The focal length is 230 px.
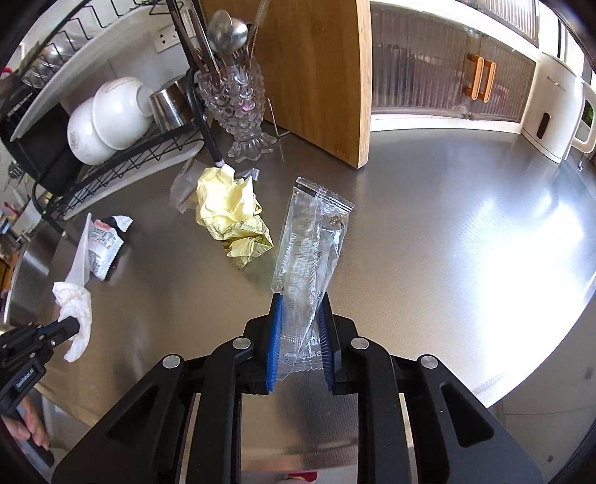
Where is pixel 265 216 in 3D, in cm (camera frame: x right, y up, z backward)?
(-3.2, 2.8, -22.6)

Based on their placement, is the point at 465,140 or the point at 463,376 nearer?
the point at 463,376

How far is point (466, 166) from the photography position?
234 mm

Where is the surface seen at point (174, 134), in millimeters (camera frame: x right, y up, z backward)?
(-148, 133, -224)

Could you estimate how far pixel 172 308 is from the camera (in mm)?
184

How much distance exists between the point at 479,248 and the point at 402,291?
101 mm

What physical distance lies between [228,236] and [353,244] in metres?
0.10

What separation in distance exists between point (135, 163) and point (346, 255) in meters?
0.34

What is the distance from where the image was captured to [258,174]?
0.864 ft

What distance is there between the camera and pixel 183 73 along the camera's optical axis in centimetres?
34.2

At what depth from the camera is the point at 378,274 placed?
0.580ft

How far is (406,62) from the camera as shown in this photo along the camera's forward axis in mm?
201

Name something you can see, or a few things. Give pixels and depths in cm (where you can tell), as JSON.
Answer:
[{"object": "glass utensil holder", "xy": [238, 101]}, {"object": "wooden cutting board", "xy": [317, 75], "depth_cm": 18.5}, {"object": "clear plastic wrapper", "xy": [313, 242]}, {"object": "white kettle", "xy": [559, 108]}]

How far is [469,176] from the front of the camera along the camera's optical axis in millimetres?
224

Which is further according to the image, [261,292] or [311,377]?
[261,292]

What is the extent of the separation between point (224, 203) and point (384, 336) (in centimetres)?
15.8

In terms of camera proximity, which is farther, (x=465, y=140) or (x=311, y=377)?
(x=465, y=140)

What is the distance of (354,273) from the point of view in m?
0.18
